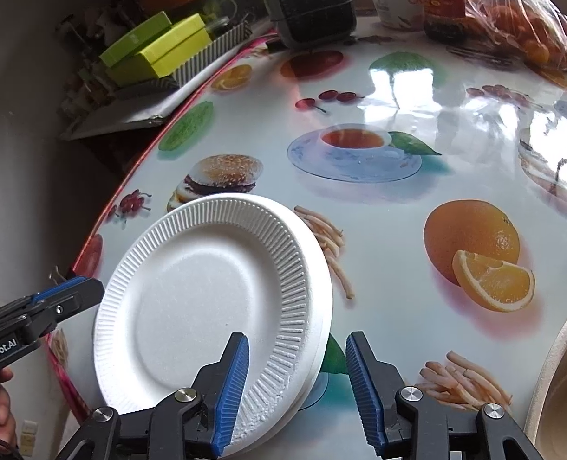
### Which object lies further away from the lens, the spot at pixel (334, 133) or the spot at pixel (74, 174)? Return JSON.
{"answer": "spot at pixel (74, 174)"}

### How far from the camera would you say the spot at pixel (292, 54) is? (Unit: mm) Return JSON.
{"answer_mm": 363}

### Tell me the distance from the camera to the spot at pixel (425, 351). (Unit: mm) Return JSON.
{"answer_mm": 125}

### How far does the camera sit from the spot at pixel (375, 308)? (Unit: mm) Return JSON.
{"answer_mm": 147}

